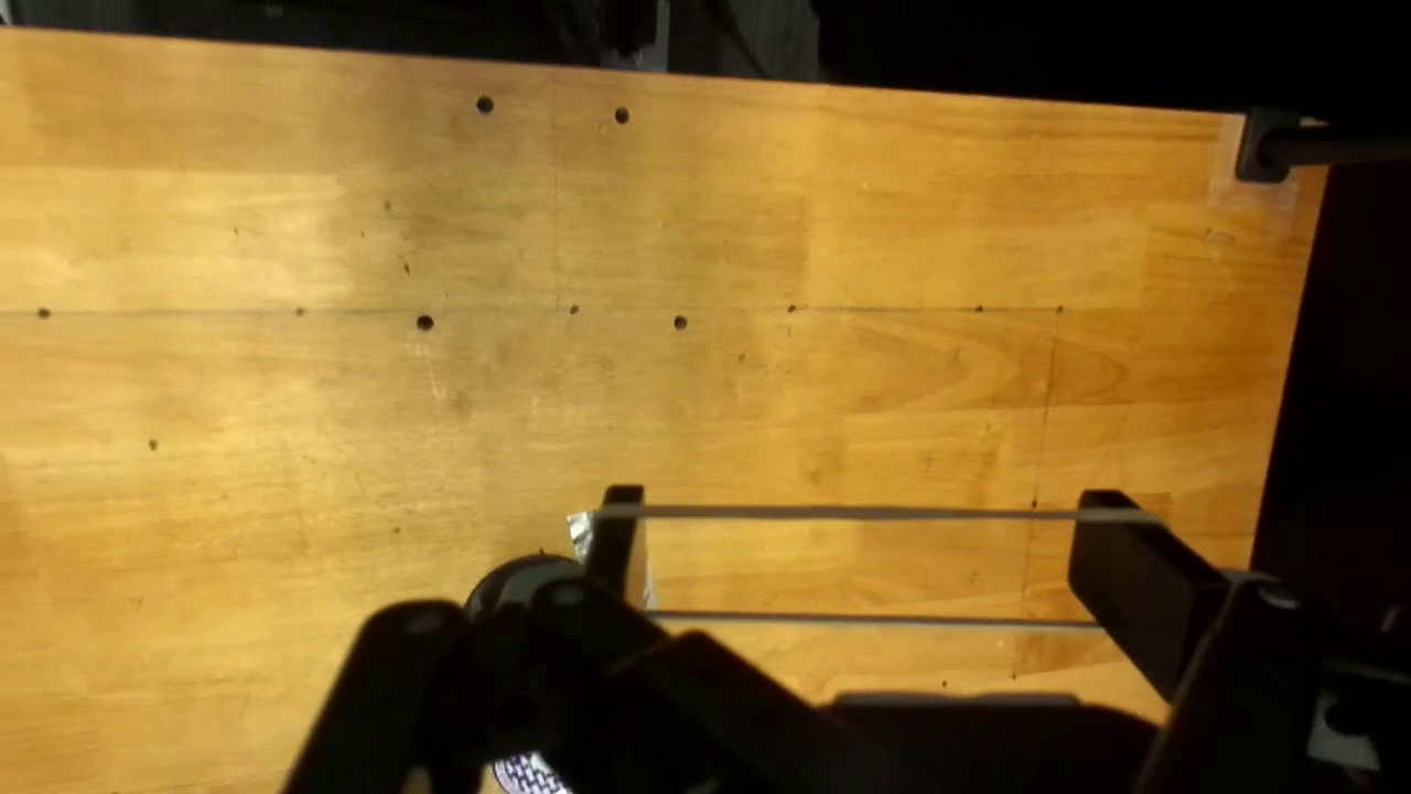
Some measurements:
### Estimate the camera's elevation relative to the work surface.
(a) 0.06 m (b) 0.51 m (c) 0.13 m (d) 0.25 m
b

